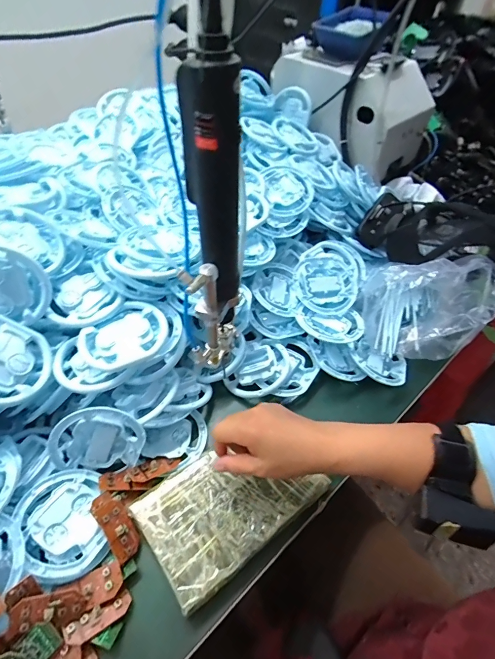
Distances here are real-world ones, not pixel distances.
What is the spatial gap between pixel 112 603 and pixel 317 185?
674 mm

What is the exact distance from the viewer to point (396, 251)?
2.138 ft

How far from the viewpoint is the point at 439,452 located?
33.8 cm

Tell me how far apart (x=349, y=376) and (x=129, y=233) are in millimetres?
381

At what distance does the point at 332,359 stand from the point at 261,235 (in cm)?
23.5

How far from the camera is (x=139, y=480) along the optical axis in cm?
42.4

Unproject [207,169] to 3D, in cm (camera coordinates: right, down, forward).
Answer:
(-2.9, -11.8, 26.3)

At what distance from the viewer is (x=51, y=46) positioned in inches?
31.17

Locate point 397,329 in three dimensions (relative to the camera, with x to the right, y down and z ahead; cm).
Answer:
(24.0, 0.0, 57.5)

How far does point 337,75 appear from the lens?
698 mm

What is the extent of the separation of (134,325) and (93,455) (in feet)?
0.54

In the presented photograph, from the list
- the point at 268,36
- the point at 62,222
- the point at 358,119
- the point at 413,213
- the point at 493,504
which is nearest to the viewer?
the point at 493,504

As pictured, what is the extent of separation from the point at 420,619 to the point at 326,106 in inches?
33.37

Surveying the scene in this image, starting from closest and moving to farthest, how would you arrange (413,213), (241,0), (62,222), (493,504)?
(493,504)
(62,222)
(413,213)
(241,0)

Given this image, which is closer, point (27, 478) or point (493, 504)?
point (493, 504)

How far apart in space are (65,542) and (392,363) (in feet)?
1.59

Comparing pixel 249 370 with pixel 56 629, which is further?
pixel 249 370

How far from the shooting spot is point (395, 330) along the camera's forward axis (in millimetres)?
573

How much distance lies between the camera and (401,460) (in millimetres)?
337

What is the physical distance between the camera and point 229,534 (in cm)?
38.7

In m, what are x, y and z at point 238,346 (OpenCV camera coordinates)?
(-0.013, 0.025, 0.529)

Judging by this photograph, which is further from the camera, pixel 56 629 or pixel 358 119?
pixel 358 119

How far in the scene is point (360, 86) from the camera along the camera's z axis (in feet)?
2.25
